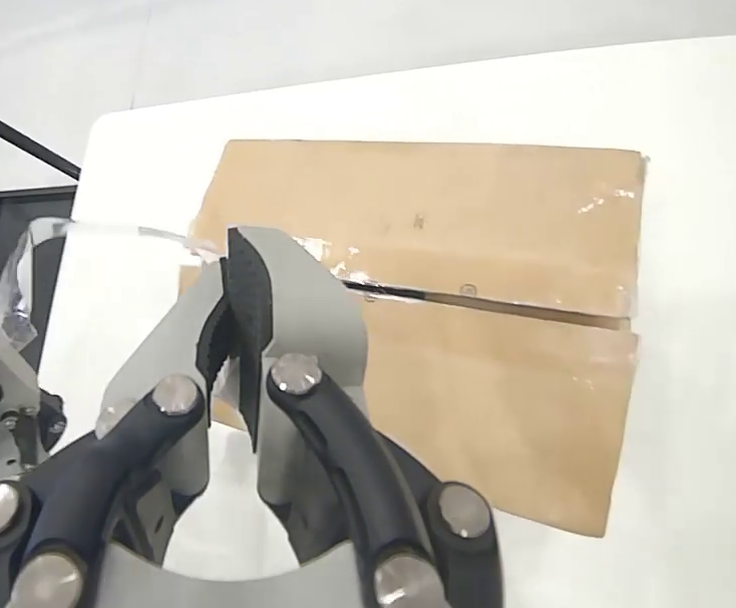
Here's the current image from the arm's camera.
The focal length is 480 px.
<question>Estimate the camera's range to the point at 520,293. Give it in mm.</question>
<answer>328</answer>
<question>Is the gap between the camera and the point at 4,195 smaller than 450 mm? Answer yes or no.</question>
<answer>No</answer>
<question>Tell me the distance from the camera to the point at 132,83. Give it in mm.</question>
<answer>1419</answer>
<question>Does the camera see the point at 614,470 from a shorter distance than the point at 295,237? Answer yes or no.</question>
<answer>Yes</answer>
